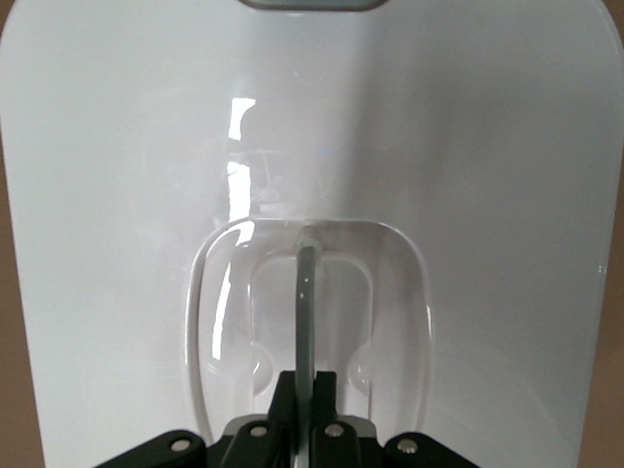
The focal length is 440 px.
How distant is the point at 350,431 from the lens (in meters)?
0.119

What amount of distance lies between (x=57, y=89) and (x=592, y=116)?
0.242m

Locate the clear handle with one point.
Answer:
[306,295]

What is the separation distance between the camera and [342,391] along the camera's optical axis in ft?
0.742

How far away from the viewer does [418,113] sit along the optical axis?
20.1 cm

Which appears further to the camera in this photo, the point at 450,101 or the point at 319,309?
the point at 319,309

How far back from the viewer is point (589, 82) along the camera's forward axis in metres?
0.196

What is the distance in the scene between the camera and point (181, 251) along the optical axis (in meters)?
0.219

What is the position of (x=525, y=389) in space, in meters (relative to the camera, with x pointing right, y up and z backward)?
(0.115, -0.083, -0.230)

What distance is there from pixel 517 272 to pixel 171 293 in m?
0.174

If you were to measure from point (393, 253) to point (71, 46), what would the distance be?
17.0 cm

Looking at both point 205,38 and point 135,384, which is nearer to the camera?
point 205,38

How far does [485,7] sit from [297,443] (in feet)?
0.630

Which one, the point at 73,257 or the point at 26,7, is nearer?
the point at 26,7

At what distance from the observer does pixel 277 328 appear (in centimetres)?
21.9

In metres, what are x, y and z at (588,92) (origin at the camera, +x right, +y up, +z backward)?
(0.129, 0.066, -0.197)

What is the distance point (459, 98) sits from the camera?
0.198 m

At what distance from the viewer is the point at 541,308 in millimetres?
221
